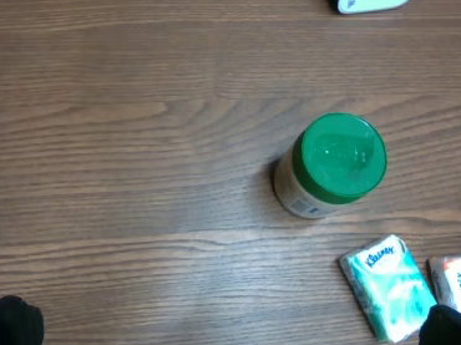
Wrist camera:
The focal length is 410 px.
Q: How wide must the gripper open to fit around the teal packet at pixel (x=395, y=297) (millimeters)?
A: 56 millimeters
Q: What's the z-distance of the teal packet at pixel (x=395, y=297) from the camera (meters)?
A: 0.324 meters
